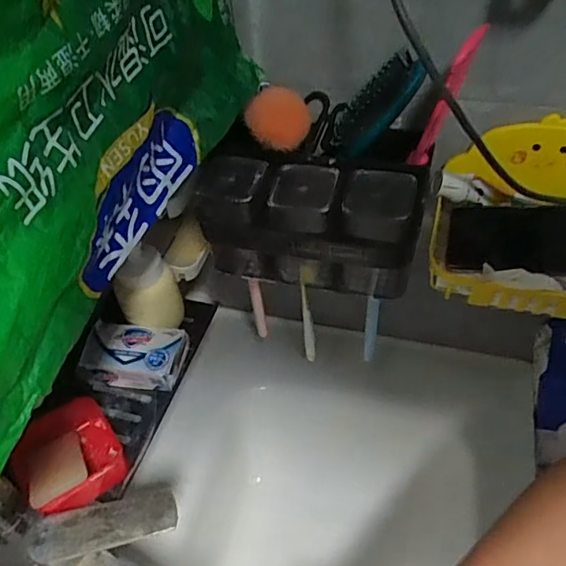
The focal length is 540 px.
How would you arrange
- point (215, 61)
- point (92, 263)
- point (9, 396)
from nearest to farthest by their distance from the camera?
point (9, 396) < point (92, 263) < point (215, 61)

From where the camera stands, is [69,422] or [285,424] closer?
[69,422]

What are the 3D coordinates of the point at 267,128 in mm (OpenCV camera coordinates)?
(-15, -151, 527)

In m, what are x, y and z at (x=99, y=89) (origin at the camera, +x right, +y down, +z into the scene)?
(-0.109, -0.115, 0.319)

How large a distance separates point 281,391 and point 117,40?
0.525 meters

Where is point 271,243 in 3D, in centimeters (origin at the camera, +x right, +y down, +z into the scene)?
(-1.1, -3.9, 52.7)

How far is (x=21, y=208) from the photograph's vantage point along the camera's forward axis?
0.855 ft

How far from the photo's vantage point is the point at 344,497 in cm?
72.3

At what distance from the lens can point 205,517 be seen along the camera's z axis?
0.709m

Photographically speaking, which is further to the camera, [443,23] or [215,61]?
[443,23]

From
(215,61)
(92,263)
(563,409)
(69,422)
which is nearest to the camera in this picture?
(92,263)

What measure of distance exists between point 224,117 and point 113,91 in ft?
0.439

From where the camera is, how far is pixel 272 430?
742 mm

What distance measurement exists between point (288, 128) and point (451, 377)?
41.1cm

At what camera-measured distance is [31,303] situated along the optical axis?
266 mm

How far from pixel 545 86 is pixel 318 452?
518mm

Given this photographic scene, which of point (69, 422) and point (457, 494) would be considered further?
point (457, 494)

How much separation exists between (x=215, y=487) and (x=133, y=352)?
0.918ft

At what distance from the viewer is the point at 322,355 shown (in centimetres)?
76.2

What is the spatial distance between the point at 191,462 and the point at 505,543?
0.434 meters

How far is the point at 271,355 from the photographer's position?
775mm

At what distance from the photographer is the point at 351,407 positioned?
29.06 inches

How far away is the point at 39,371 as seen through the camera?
0.283 metres
